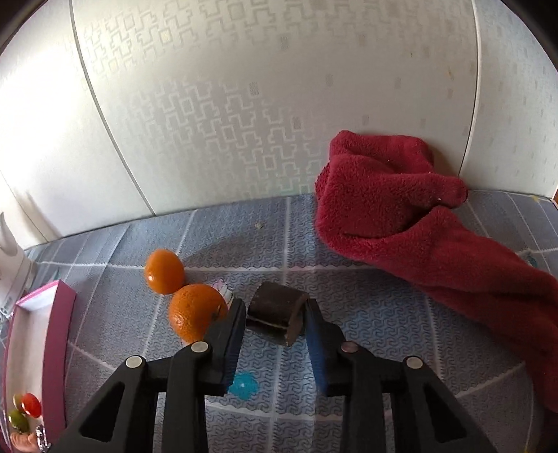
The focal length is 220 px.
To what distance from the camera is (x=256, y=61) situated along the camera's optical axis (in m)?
0.144

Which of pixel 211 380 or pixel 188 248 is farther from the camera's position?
pixel 188 248

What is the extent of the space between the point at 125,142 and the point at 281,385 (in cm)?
26.8

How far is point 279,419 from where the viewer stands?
9.1 cm

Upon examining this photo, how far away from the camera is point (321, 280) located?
156 millimetres

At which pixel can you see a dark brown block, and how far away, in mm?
(276, 315), 106 mm

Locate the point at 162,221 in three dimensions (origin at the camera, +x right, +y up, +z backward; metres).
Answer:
(-0.138, 0.009, -0.239)

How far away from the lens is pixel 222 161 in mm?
213

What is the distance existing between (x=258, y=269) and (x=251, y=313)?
0.062 meters

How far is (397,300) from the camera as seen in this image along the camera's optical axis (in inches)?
5.23

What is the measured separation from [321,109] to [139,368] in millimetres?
212

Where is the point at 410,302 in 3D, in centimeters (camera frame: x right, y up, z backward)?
(9.3, -5.1, -13.0)

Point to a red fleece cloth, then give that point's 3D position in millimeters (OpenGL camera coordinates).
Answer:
[422, 228], at (84, 1, -111)

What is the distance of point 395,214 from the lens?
0.381 feet

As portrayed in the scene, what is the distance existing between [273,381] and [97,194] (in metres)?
0.317

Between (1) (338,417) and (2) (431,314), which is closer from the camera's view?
(1) (338,417)

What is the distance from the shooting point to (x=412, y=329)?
11.6cm

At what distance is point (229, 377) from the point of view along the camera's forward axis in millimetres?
66

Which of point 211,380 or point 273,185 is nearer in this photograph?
point 211,380
